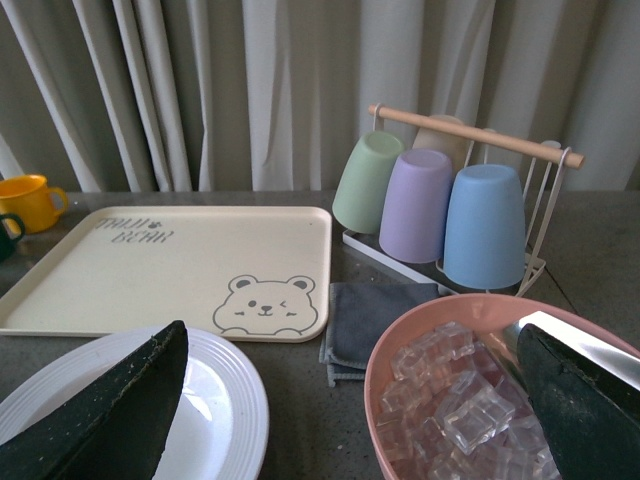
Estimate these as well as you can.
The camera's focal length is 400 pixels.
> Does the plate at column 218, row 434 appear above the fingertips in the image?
no
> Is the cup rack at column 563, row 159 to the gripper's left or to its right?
right
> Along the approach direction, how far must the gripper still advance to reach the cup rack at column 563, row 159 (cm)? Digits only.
27
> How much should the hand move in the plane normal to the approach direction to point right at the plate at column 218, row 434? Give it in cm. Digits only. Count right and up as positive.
[-9, -21]
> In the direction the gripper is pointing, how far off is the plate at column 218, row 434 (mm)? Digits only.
118
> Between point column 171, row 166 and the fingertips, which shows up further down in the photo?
the fingertips
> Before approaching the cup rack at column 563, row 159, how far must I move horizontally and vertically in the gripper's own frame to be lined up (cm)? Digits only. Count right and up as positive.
[21, -4]
